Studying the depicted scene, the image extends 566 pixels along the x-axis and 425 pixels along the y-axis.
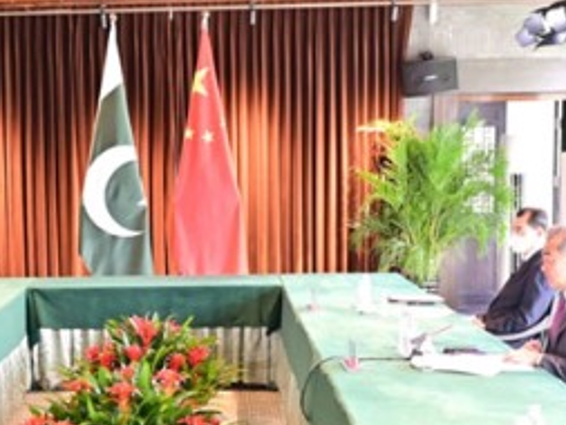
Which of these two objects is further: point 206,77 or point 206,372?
point 206,77

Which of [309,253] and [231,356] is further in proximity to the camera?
[309,253]

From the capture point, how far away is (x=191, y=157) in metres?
8.44

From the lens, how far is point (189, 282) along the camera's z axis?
6.75 meters

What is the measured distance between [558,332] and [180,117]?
568cm

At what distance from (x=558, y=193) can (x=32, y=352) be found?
623cm

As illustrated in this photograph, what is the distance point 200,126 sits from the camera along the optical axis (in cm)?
845

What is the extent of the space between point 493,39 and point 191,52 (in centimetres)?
235

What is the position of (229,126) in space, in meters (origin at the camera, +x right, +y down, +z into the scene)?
(-0.44, -0.69, 9.78)

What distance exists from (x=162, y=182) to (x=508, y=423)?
22.2ft

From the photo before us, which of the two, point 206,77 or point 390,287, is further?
point 206,77

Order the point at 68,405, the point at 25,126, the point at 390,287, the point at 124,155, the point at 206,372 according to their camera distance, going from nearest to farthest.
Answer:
the point at 68,405
the point at 206,372
the point at 390,287
the point at 124,155
the point at 25,126

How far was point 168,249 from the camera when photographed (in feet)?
32.1

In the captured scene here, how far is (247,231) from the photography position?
9861mm

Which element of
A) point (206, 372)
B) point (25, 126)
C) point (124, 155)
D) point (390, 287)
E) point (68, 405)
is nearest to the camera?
point (68, 405)

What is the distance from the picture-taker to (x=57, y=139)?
31.8 feet

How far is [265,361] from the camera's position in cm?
671

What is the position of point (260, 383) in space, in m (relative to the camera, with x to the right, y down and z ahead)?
(-0.13, 0.95, 6.73)

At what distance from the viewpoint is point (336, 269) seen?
32.4ft

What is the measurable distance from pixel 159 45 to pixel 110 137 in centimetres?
181

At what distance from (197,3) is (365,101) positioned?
1.55 meters

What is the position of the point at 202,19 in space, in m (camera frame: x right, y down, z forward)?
(-0.62, -1.49, 9.33)

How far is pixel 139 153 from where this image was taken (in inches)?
383
